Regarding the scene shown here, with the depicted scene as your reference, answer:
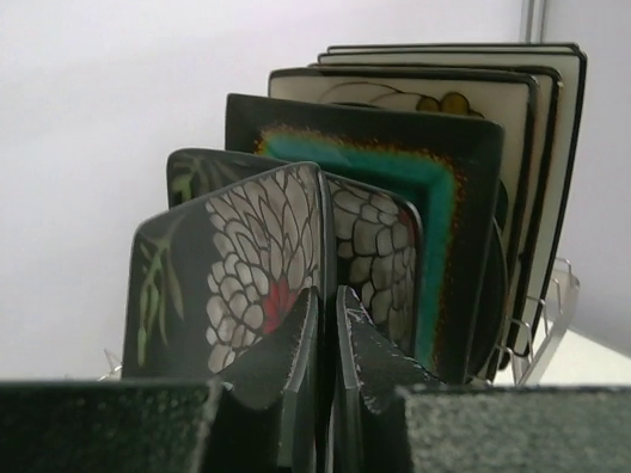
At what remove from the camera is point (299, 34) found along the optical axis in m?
0.527

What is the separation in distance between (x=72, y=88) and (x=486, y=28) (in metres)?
0.597

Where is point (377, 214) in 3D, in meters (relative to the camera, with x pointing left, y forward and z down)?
(-0.029, 0.222, -0.010)

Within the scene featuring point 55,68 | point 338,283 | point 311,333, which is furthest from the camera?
point 55,68

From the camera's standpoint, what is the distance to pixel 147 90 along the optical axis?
449 millimetres

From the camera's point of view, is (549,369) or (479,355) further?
(549,369)

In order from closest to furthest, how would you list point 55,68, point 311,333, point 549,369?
point 311,333
point 55,68
point 549,369

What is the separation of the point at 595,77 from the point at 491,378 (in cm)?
62.8

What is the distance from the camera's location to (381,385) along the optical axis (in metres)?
0.074

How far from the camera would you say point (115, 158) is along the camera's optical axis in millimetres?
450

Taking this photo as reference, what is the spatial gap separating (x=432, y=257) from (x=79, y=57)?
0.344 m

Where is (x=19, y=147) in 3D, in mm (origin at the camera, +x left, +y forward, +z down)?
(248, 400, -74)

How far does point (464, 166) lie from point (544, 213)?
0.316 ft

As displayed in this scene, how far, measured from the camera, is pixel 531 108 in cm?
25.9

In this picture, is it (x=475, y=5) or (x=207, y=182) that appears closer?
(x=207, y=182)

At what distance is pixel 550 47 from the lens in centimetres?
29.0

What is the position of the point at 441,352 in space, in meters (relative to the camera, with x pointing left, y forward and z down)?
(-0.074, 0.272, 0.069)

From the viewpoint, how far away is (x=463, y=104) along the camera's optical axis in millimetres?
288

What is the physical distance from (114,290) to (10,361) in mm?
109

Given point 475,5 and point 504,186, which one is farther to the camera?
point 475,5

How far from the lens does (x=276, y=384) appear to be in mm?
76

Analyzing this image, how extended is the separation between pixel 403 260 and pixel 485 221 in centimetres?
5.6

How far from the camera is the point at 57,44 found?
39.5cm
